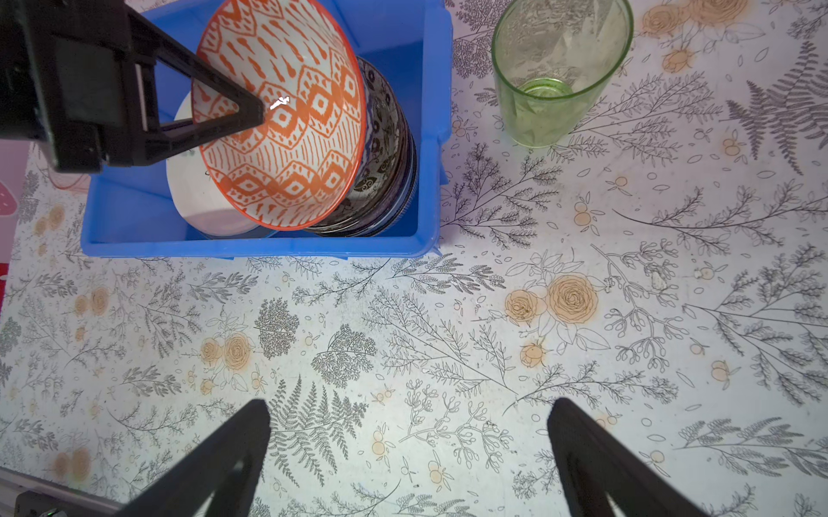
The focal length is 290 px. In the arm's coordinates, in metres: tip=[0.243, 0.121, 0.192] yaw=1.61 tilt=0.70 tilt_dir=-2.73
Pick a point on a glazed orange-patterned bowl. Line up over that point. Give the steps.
Glazed orange-patterned bowl: at (283, 169)
Going straight down, the gripper lands at: (464, 346)
Offset right in the image ≈ -0.114 m
Offset up in the image ≈ 0.128 m
Image right, in the arm's axes = (cos(yaw), sin(yaw)) = (cos(1.61), sin(1.61)) = (-0.039, 0.999)
Image up, in the arm's axes = (-sin(yaw), cos(yaw)) = (-0.999, -0.039)
Move = offset right * image right + offset up * image up = -0.114 * (-0.039, 0.999) + 0.128 * (-0.999, -0.039) = (-0.123, -0.119) m
Target = tip + move = (0.243, 0.121) + (-0.123, -0.119) = (0.120, 0.002) m
Length of the move = sqrt((-0.123)^2 + (-0.119)^2) = 0.171 m
Lined up before the move (within 0.02 m)? 0.171 >= 0.02, so no
